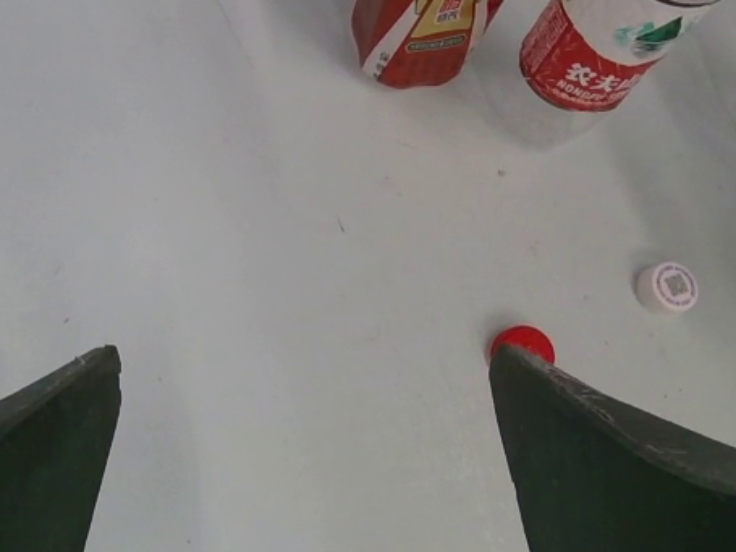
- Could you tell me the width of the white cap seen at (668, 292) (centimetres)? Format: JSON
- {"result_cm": 3.4}
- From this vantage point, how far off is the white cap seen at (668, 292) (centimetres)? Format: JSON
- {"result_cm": 35.3}
